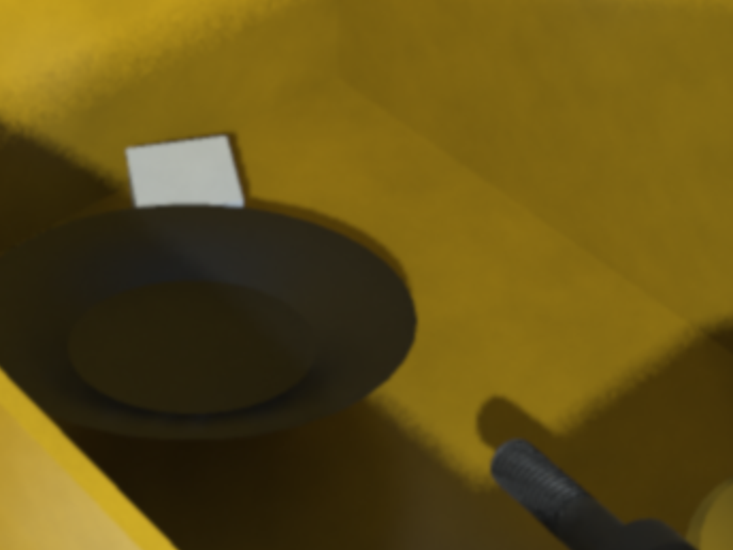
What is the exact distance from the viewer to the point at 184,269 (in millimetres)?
546

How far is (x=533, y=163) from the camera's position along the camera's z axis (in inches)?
23.94

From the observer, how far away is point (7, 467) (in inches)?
10.67

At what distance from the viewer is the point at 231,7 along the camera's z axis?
61.8 cm

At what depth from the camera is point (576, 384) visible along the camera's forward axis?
1.825 ft

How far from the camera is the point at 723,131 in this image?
0.523m

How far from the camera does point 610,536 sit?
40.7cm
